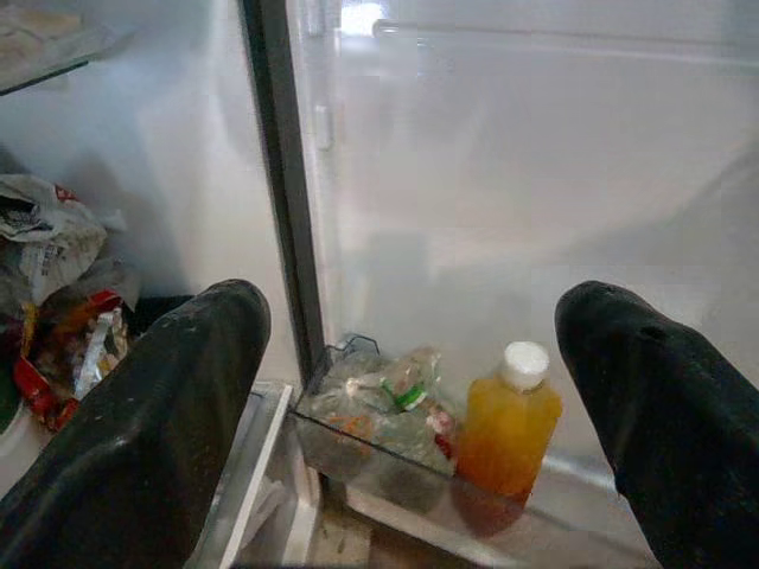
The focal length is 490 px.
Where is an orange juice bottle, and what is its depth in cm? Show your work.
Pixel: (512, 408)
Edges: (465, 422), (544, 452)
Size in the image = sqrt((544 - 465)**2 + (452 - 422)**2) = 85 px
Physical size ~ 6.0 cm
Distance = focal length * physical size / size in the image = 490 * 6.0 / 85 = 34.6 cm
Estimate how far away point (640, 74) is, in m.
0.29
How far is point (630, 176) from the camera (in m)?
0.31
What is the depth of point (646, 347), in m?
0.07
